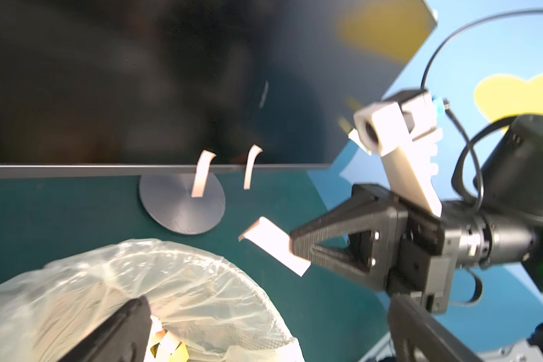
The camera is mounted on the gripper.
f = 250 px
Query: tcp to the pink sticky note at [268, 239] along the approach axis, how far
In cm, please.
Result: 8.0 cm
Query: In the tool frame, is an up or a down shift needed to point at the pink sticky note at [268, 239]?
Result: down
